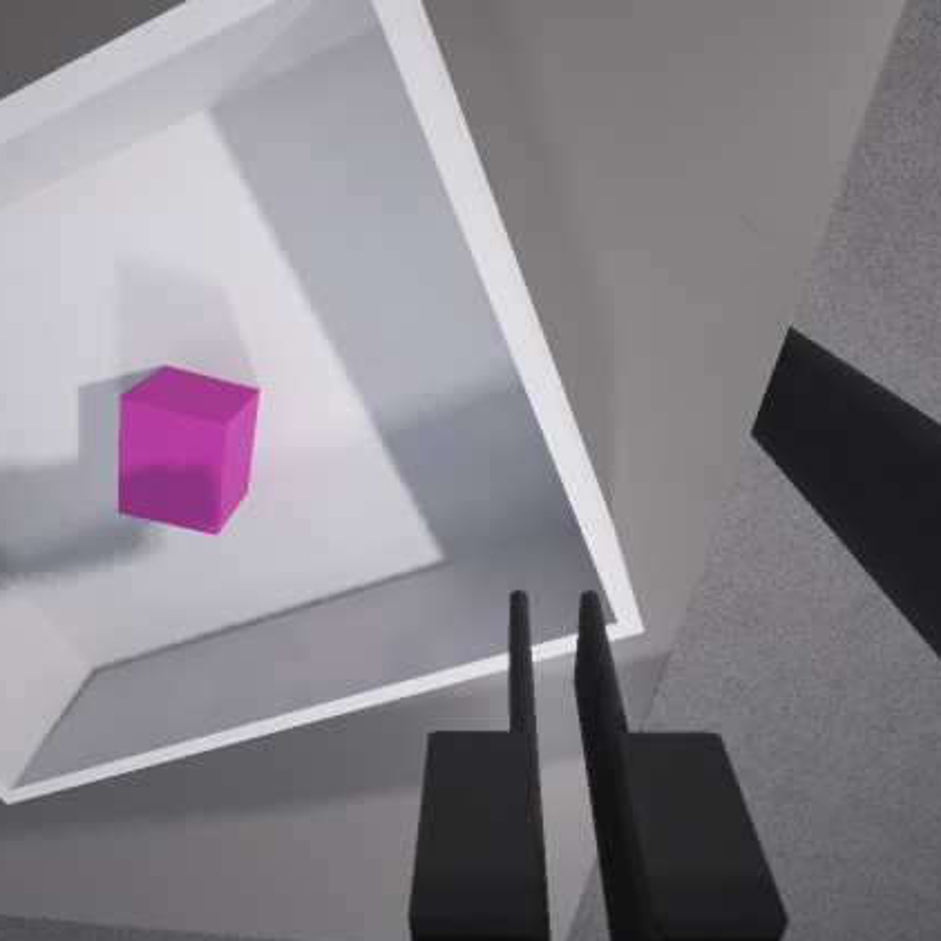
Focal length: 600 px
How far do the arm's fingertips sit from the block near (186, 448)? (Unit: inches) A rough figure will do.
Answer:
6 inches
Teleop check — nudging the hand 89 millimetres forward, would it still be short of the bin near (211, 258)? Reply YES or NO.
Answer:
YES
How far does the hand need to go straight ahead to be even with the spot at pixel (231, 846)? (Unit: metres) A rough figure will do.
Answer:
0.13 metres
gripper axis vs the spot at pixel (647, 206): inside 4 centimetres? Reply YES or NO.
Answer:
NO
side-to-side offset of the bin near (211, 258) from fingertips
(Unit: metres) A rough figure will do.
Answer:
Left 0.11 metres
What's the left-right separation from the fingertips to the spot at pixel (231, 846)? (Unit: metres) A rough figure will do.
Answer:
Left 0.17 metres
